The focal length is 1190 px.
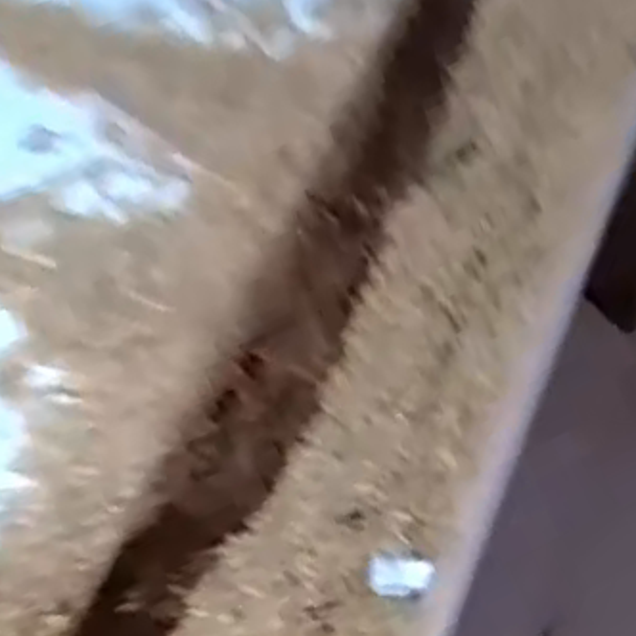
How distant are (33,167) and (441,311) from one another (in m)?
0.211

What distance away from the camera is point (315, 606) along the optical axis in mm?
518

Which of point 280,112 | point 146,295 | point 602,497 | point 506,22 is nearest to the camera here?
point 146,295

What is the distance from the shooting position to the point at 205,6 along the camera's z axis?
24.49 inches

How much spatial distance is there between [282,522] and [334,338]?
0.361 feet

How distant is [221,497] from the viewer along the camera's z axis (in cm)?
57.2

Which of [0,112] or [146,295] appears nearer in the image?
[146,295]

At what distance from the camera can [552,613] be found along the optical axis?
108.9 centimetres

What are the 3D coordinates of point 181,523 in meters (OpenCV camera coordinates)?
(-0.067, 0.101, 0.571)

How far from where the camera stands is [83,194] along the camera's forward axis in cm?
55.9

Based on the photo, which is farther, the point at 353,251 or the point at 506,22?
the point at 506,22

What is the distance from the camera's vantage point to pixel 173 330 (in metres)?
0.515

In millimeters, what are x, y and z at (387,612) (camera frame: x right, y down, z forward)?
(31, 132, 524)

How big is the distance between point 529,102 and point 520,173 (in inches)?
1.93

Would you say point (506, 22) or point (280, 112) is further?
point (506, 22)

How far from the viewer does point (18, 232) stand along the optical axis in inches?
21.51

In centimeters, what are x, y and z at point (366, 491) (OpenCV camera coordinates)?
(2.3, 8.1, 54.9)

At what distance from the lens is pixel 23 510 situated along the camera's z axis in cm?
46.9

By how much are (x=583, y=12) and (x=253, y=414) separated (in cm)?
29.6

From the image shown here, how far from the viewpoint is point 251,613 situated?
50.0 centimetres

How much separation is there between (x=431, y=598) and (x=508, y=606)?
63.9cm

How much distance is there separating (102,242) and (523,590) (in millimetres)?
685

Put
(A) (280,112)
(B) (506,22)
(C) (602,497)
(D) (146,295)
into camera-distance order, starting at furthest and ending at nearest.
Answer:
(C) (602,497) > (B) (506,22) > (A) (280,112) > (D) (146,295)
